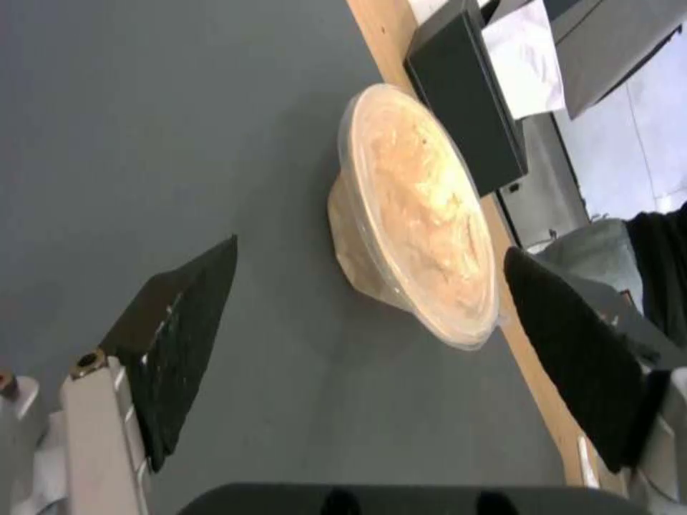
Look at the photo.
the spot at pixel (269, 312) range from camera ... 8.4 in
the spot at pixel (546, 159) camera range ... 102.6 in
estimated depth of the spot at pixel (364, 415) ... 10.1 in
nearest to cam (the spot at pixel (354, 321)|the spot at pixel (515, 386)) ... The spot at pixel (354, 321)
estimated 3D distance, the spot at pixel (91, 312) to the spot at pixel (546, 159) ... 118.7 in
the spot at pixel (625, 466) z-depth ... 3.2 in
